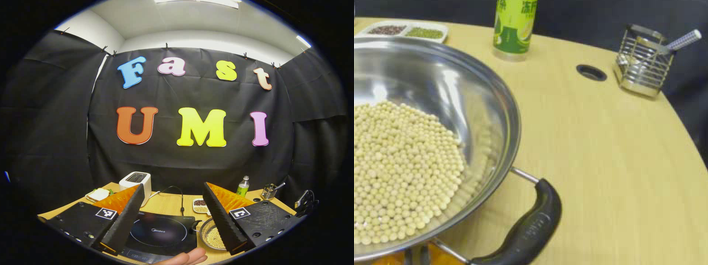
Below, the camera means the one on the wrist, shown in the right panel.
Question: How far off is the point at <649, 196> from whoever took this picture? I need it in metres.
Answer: ~0.289 m

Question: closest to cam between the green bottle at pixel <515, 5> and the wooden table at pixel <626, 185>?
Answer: the wooden table

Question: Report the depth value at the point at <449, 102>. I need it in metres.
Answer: ~0.259 m

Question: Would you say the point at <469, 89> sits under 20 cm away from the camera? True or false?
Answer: false

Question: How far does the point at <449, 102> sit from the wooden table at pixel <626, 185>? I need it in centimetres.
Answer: ~20.6 cm

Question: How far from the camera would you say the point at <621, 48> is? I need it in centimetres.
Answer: ~50.7 cm

